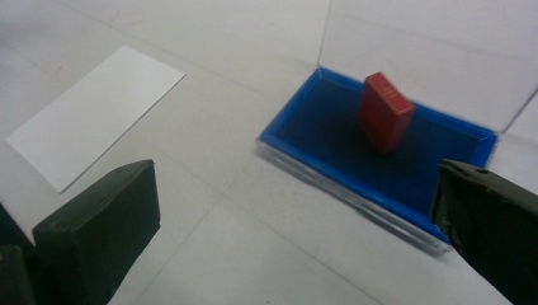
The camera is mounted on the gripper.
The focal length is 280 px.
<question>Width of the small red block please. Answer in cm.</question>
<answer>3.4</answer>
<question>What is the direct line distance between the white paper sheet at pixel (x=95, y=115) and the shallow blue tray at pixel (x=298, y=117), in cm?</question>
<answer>19.6</answer>
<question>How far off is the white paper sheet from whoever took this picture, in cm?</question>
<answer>26.2</answer>
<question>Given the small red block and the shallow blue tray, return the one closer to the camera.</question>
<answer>small red block</answer>
